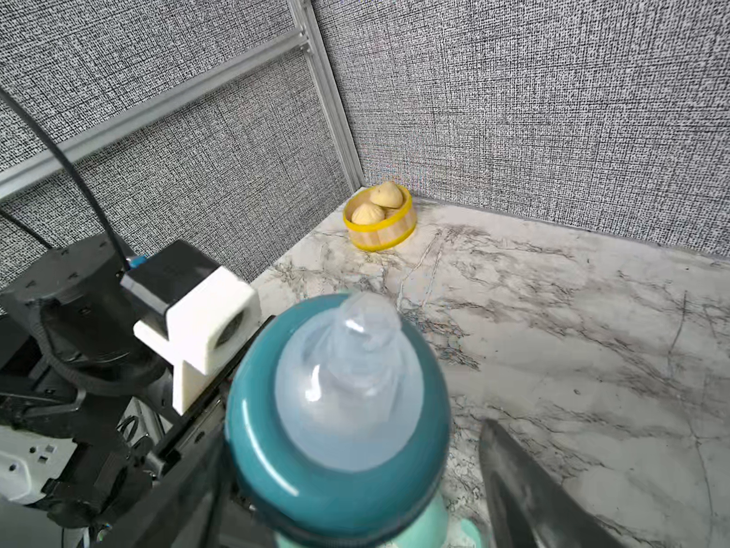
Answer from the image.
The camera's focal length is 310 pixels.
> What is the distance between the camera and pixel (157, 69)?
57.2 cm.
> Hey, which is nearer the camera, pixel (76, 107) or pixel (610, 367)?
Pixel (610, 367).
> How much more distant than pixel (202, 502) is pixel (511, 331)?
39.3 cm.
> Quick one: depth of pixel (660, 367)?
38.3 cm.
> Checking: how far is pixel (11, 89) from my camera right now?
45.4 cm.
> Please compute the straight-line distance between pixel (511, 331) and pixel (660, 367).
16.3 cm.
